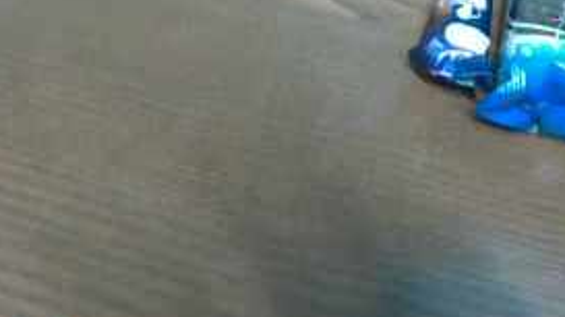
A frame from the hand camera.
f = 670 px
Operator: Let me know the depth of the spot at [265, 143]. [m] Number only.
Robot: 0.264
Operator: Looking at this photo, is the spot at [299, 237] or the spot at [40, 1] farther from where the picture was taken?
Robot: spot at [40, 1]
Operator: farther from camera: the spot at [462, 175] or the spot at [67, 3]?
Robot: spot at [67, 3]
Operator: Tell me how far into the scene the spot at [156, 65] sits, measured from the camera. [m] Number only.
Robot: 0.285
